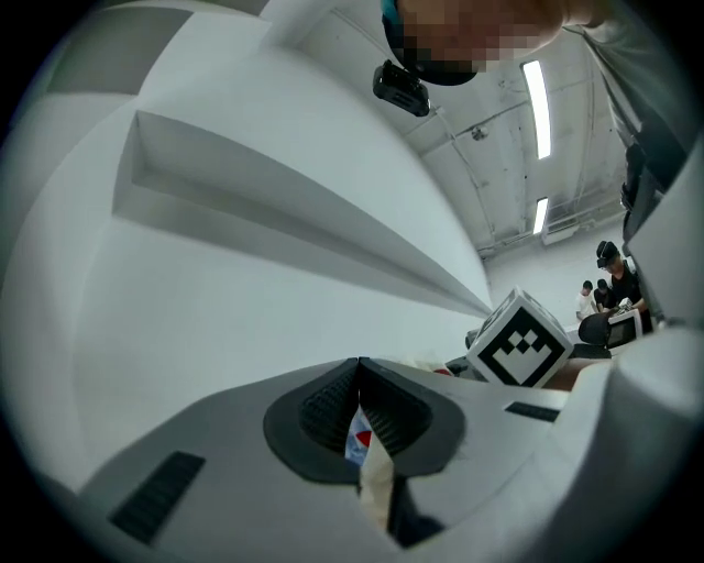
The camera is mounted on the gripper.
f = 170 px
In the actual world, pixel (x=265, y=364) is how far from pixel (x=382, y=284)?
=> 19.1 inches.
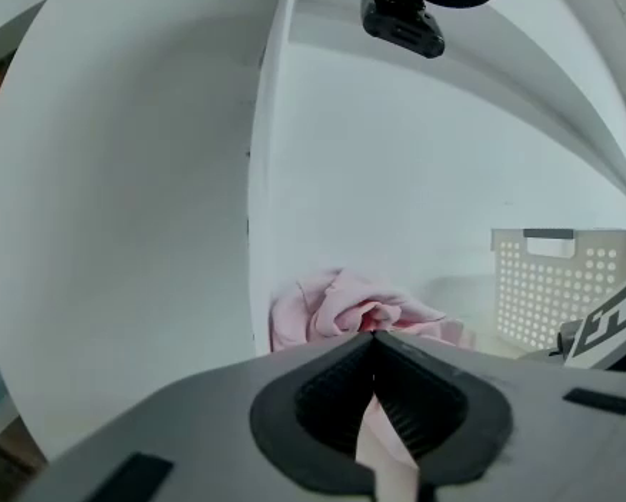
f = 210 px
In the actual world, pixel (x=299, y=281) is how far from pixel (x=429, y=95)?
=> 18.2 inches.
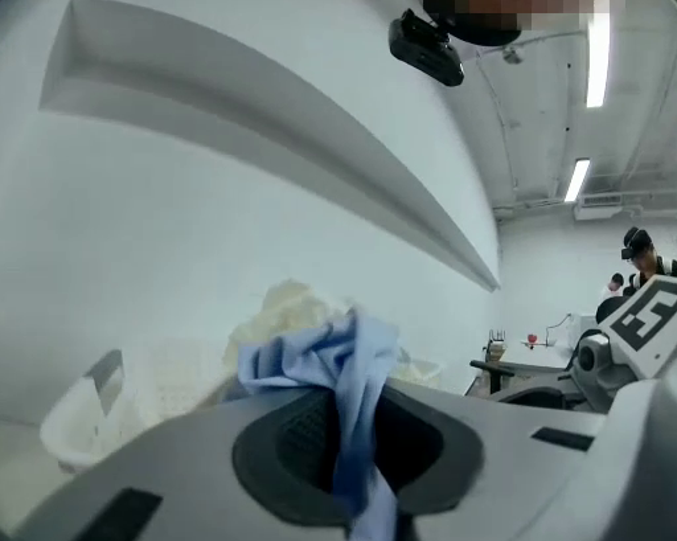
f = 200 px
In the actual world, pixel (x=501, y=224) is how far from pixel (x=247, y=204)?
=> 193.1 inches.
